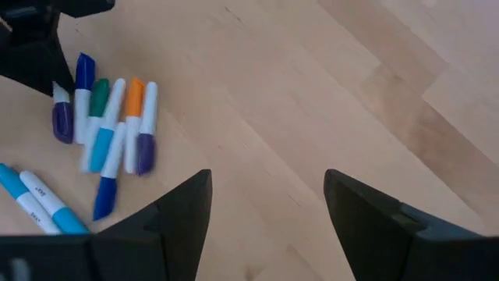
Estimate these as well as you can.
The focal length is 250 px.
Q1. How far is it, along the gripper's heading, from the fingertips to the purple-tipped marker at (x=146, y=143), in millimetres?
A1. 112 millimetres

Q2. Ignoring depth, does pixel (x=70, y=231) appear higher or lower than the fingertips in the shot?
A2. lower

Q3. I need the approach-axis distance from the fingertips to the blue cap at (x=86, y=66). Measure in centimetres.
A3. 14.8 centimetres

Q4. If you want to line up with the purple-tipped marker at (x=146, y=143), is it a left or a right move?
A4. left

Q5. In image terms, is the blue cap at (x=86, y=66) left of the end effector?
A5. yes

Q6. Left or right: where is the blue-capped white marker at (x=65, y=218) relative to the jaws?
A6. left

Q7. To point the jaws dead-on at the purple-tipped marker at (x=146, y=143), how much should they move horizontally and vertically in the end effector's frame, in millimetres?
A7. left by 102 millimetres, then down by 25 millimetres

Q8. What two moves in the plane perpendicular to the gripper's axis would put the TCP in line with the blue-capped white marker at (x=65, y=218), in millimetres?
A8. left by 166 millimetres, then down by 80 millimetres

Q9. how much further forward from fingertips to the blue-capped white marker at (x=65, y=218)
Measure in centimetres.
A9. 7.8 centimetres

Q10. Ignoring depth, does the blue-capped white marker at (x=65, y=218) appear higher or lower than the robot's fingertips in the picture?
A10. lower

